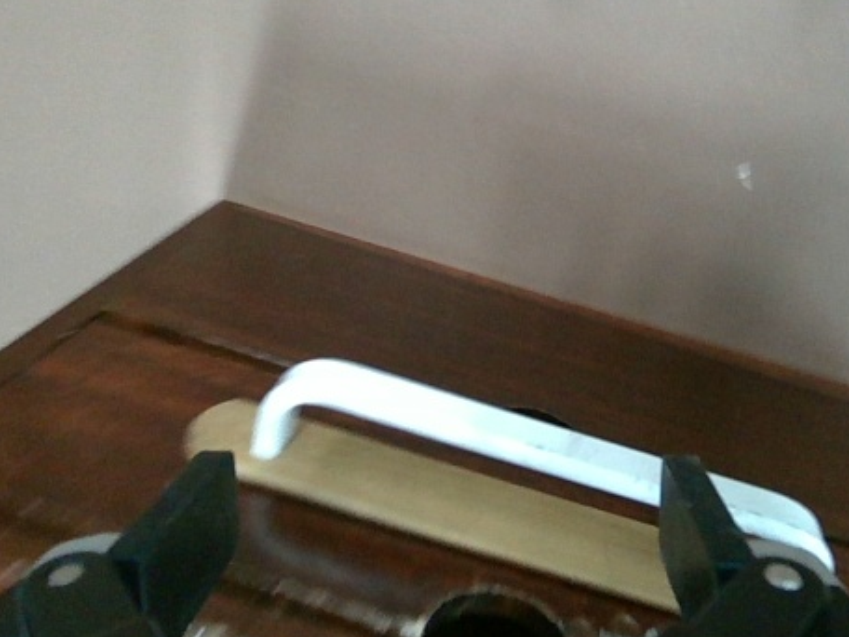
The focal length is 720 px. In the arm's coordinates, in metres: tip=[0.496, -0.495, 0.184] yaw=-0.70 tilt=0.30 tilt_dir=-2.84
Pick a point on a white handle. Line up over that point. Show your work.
White handle: at (525, 446)
Spot straight below the gripper: (536, 217)
Gap right in the image: about 0.014 m
Gap up in the image: about -0.012 m
Image right, in the arm's axes = (cos(yaw), sin(yaw)) = (cos(-0.70), sin(-0.70)) = (0.765, -0.644)
Image up, in the arm's axes = (-sin(yaw), cos(yaw)) = (0.644, 0.765)
Move = gap right * image right + gap up * image up = 0.014 * (0.765, -0.644) + (-0.012) * (0.644, 0.765) = (0.003, -0.018) m
Target = tip + move = (0.496, -0.495) + (0.003, -0.018) = (0.499, -0.513) m
Length of the move = sqrt(0.003^2 + (-0.018)^2) = 0.018 m
Lined up to begin with (within 0.02 m)? 0.018 < 0.02, so yes
